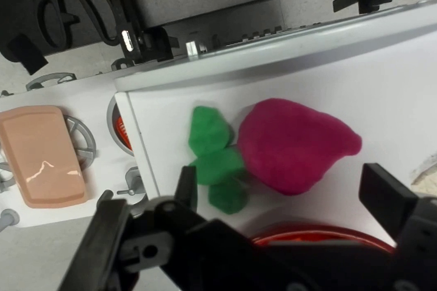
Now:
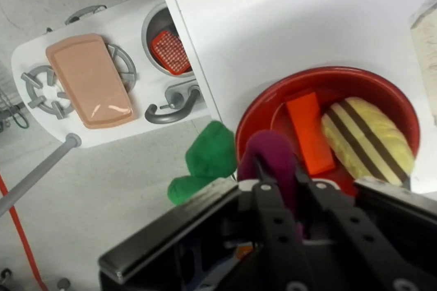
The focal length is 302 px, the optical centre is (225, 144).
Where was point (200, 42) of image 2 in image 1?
[160, 171]
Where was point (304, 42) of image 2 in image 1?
hidden
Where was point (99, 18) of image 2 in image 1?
[62, 89]
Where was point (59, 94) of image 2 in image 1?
[1, 165]
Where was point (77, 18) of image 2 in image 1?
[39, 85]
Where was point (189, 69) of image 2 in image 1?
hidden
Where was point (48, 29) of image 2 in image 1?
[4, 92]
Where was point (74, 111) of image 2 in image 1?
[15, 185]
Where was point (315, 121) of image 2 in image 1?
hidden
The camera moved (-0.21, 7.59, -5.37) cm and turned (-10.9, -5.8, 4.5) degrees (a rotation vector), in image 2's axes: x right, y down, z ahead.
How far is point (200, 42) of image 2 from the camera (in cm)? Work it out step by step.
Match in image 1: (160, 171)
Lens distortion: small
Corrected for the turn = (160, 171) rotated by (10.9, 5.8, -4.5) degrees = (192, 117)
Disparity in y = 117 - 42 = 75 px
Pixels from centre = 117 - 144 = -27 px
Depth = (focal length × move down - pixels from centre × move ahead) / disparity = (302 × 7.59 - (-27) × (-5.37)) / 75 = (2292.18 - 144.99) / 75 = 2147.19 / 75 = 28.6 cm
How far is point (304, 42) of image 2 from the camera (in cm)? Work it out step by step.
Match in image 1: hidden, so can't triangulate
Depth by eye ≈ 27.4 cm
